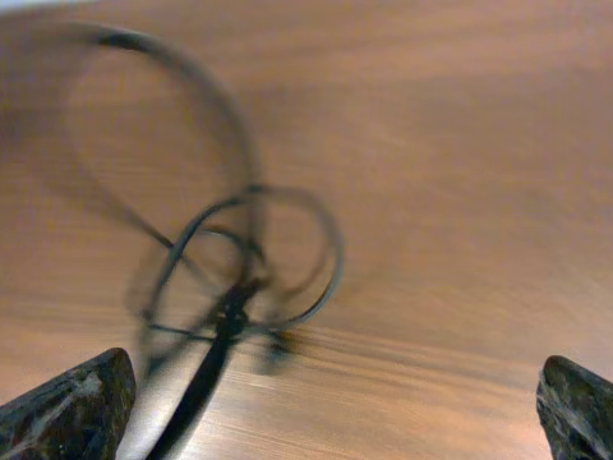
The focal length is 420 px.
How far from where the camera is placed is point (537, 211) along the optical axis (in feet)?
1.057

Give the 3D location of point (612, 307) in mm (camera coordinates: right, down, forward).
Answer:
(231, 58, 293)

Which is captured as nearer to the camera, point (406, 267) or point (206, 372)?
point (406, 267)

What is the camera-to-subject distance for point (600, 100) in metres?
0.314

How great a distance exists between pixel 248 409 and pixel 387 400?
135 mm

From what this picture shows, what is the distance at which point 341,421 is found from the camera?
0.362m

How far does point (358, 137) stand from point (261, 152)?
10.4 centimetres

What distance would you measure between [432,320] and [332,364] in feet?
0.322

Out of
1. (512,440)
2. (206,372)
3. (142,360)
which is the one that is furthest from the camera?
(142,360)

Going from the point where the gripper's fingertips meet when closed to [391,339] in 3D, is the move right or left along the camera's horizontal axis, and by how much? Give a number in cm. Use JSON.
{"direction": "right", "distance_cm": 6.6}

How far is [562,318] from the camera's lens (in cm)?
30.5

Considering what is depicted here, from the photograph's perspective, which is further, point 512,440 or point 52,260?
point 52,260

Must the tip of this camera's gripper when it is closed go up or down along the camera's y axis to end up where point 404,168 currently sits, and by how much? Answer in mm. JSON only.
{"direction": "up", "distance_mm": 91}

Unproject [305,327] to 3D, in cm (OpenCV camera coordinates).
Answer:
(0.0, 9.1, 38.7)

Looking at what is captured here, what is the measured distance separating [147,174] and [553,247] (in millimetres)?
420

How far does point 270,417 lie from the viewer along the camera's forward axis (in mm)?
388

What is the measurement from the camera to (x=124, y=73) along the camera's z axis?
0.522 m

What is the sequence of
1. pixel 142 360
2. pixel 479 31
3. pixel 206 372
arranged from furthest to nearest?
pixel 142 360 → pixel 206 372 → pixel 479 31

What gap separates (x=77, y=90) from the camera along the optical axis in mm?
550

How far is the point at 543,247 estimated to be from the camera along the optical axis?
1.041 ft

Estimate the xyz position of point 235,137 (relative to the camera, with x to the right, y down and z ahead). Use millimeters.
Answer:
(-74, -98, 446)

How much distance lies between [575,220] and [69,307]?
1.745ft

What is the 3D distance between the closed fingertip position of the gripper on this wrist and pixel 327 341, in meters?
0.290

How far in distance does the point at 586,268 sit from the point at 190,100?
0.425 m

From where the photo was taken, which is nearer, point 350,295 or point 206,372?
point 350,295

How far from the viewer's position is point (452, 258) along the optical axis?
0.344 meters

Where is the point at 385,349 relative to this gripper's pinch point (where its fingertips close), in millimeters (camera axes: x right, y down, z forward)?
(61, 69, 261)
